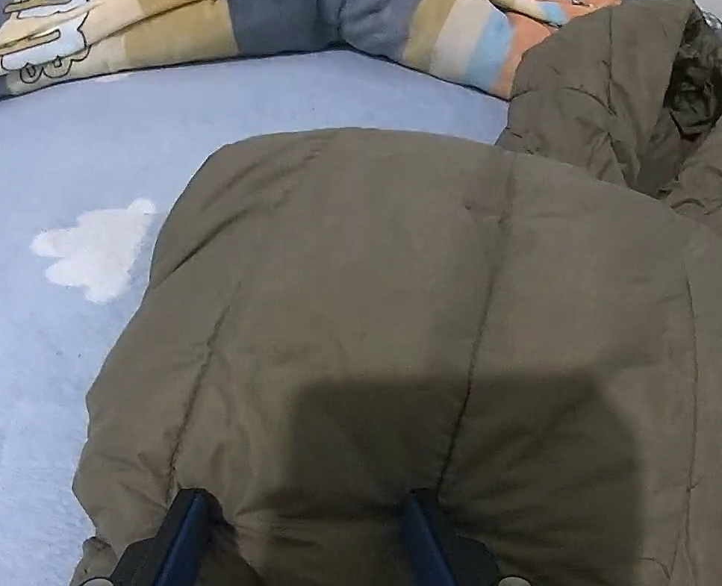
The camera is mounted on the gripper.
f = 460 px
<question>What's the z-distance of the spot at column 189, row 390 from the camera? Use centimetres.</question>
<answer>Depth: 11.6 centimeters.</answer>
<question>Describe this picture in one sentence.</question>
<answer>A gripper with two dark fingers reaches over a brownish-green padded garment lying on a light blue surface with a white cloud-like shape, with colourful patterned fabric at the top.</answer>
<question>The rolled patterned quilt at column 198, row 24 is how far from the camera? Use centimetres.</question>
<answer>Maybe 37.9 centimeters.</answer>
<question>does the spot at column 534, row 571 sit further than 4 centimeters away from the lens</question>
<answer>yes</answer>
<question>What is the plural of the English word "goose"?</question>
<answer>Geese</answer>
<question>camera distance: the spot at column 356, row 487 less than the spot at column 47, row 356?</question>
<answer>yes</answer>
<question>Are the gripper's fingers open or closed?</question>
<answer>Open</answer>
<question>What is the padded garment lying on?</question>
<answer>It is lying on a light blue surface with a white patch on it.</answer>
